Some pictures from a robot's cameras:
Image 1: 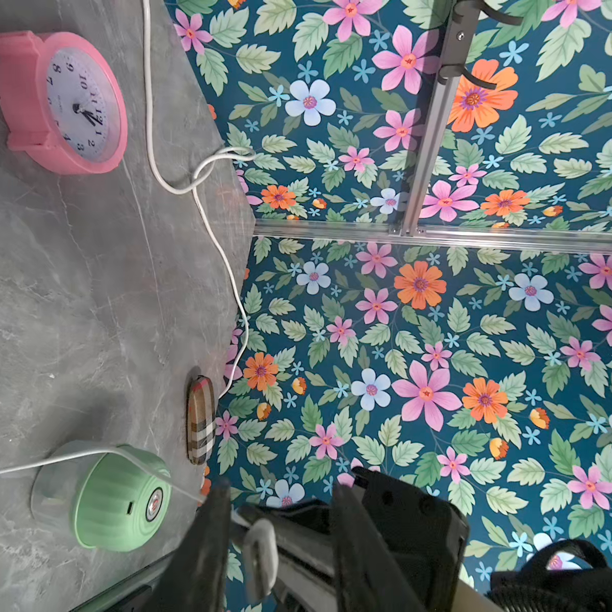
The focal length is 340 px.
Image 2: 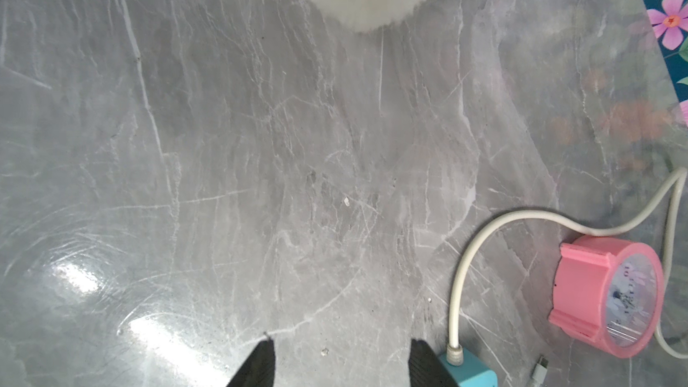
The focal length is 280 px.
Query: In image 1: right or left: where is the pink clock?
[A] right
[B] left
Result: B
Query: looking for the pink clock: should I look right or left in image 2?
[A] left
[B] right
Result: B
